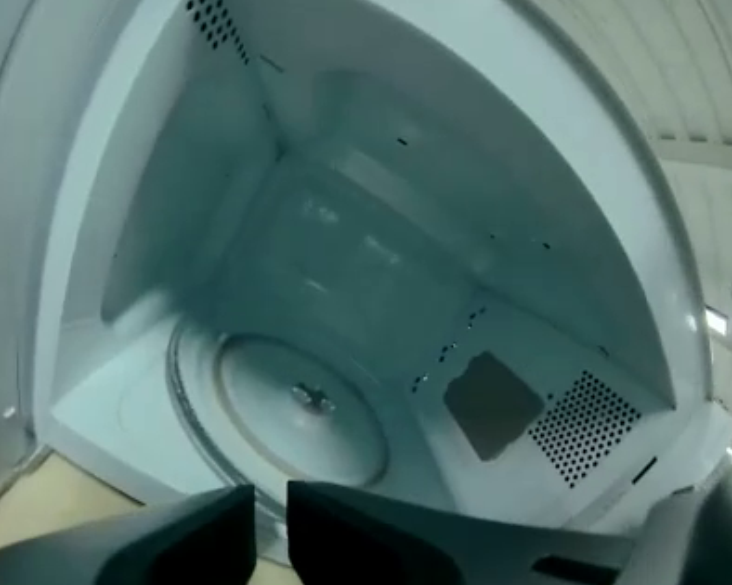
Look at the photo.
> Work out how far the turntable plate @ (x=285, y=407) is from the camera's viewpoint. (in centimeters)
19.7cm
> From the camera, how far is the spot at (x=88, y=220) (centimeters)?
6.4cm
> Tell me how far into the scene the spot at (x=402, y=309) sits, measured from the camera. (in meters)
0.366m
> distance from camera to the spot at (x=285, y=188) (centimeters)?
31.1cm
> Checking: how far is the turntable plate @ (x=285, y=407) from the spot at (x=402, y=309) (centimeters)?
21.0cm
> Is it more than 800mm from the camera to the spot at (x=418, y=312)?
No
